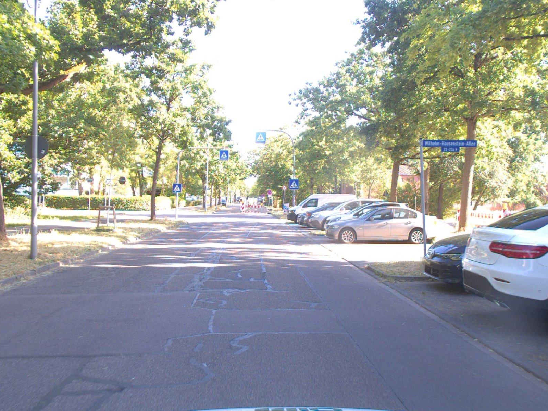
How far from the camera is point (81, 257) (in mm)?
15325

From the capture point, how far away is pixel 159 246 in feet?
63.7

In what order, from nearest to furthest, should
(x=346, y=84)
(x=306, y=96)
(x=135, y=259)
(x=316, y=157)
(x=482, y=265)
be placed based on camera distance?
1. (x=482, y=265)
2. (x=135, y=259)
3. (x=346, y=84)
4. (x=306, y=96)
5. (x=316, y=157)

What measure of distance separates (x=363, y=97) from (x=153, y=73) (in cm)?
1679

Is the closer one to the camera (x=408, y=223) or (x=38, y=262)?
(x=38, y=262)

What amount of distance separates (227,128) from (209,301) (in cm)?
3004

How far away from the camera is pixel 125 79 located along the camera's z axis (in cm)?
3863

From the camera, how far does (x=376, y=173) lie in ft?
262

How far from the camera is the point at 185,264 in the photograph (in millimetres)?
13598

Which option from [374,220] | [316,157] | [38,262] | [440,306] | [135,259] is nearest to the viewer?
[440,306]

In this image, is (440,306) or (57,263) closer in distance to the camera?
(440,306)

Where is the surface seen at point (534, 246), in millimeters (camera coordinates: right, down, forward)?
(3086, 462, 6581)

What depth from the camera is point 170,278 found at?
36.8 feet

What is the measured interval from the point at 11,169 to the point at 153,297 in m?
22.6

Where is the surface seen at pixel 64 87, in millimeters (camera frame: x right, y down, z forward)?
(-7332, -3925, 19268)

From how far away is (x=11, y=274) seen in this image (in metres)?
11.1

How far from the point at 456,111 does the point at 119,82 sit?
20.4 meters

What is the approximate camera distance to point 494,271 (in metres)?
6.80

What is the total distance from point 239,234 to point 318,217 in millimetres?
5455

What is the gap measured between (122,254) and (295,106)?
2173 centimetres

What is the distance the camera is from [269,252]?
1698 cm

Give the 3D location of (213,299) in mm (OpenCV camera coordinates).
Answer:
(-964, 1421, 8756)
